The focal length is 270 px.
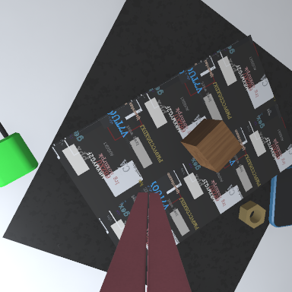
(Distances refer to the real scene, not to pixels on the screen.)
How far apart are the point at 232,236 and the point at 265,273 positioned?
0.081 meters

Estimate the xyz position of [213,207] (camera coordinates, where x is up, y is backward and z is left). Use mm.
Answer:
(-65, -286, -72)

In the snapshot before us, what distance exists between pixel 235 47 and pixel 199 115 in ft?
0.254

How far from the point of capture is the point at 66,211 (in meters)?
0.265

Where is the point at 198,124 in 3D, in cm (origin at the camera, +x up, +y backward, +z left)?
(2.1, -26.6, -5.2)

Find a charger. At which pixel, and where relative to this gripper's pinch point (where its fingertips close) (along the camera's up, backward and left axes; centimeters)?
(5, 157), offset (2.1, -8.1, 12.0)

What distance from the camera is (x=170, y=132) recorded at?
10.26 inches

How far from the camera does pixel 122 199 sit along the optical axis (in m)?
0.256

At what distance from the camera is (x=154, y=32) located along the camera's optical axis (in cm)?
26.4

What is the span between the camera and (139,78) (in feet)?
0.875

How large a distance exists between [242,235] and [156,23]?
26.2 centimetres

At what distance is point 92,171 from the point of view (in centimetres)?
24.5

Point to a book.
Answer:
(160,156)

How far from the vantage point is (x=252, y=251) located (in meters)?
0.336

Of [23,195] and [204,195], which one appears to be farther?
[204,195]

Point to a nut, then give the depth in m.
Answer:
(254, 217), 0.323 m

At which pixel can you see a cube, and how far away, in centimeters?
(212, 144), 23.7 centimeters

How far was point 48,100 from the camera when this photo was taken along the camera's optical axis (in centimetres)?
24.9

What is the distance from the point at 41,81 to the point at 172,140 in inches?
5.29
